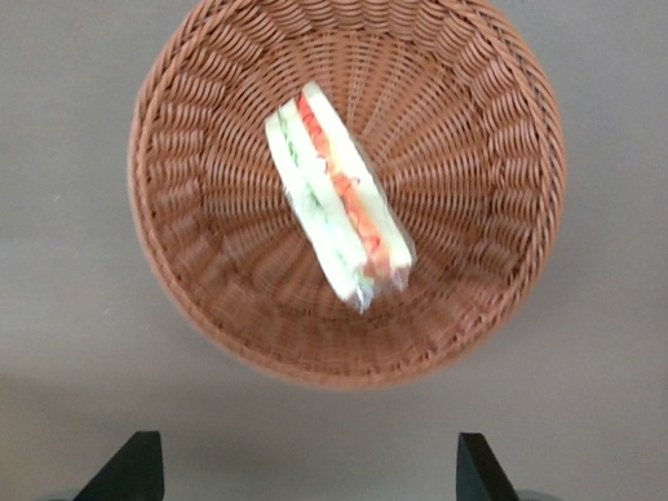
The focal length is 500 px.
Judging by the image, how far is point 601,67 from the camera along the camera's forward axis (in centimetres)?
36.0

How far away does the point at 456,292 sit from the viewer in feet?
1.268

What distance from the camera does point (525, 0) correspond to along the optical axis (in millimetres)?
352

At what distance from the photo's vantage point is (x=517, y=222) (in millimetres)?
353

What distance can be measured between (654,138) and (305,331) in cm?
30.4

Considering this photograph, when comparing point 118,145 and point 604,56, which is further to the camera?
point 118,145

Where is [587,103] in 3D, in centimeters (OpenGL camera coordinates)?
(18.6, 10.8, -36.7)

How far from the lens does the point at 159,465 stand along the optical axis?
0.147 meters

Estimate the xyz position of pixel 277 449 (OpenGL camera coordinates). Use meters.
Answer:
(-0.053, -0.187, -0.461)

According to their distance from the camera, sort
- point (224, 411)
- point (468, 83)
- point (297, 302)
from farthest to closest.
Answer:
1. point (224, 411)
2. point (297, 302)
3. point (468, 83)

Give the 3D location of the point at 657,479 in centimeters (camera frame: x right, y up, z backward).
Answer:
(30.5, -21.6, -44.8)

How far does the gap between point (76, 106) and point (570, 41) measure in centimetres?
36.5

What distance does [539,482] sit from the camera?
45.5cm

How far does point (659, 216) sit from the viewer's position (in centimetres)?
38.5

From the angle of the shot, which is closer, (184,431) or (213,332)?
(213,332)

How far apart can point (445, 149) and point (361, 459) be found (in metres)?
0.290

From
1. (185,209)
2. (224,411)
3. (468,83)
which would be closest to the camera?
(468,83)

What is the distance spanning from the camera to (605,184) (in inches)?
15.00

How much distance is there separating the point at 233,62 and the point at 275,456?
0.341m

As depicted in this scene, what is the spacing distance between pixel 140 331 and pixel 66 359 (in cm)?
7.6

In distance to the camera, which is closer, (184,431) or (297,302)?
(297,302)

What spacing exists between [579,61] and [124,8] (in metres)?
0.327

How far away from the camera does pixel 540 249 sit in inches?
13.30
